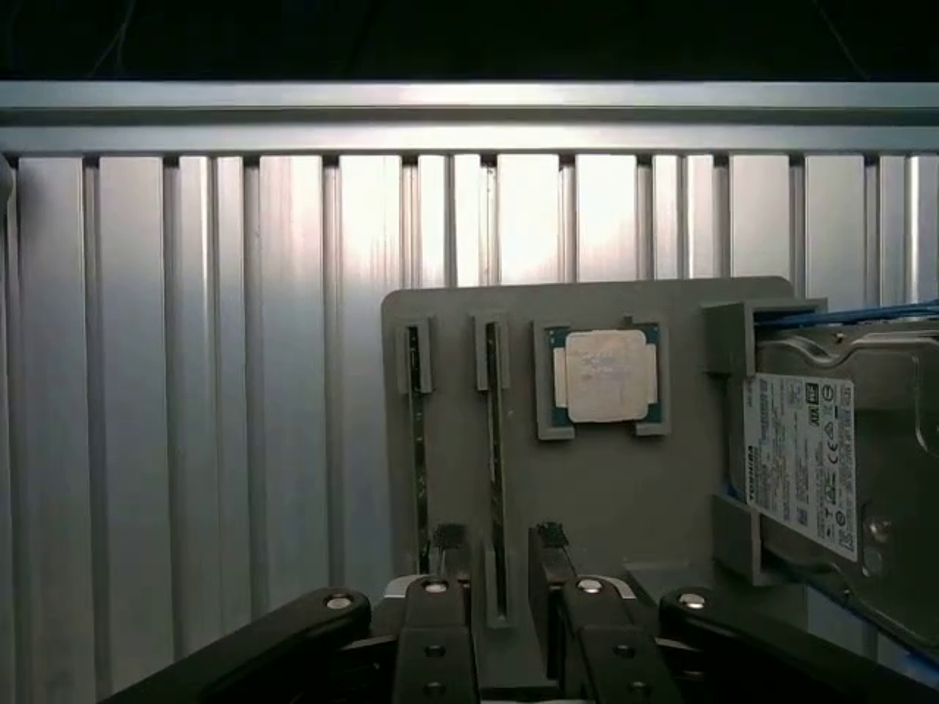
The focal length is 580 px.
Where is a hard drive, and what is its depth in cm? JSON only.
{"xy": [800, 462], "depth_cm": 22.1}
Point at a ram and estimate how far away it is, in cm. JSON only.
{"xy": [496, 440], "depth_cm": 26.7}
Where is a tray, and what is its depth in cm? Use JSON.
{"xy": [615, 500], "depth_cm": 28.6}
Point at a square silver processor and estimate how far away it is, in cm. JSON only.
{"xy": [608, 377], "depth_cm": 27.2}
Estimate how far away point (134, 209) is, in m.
0.287
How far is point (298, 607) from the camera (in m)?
0.097
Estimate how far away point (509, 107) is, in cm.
28.9
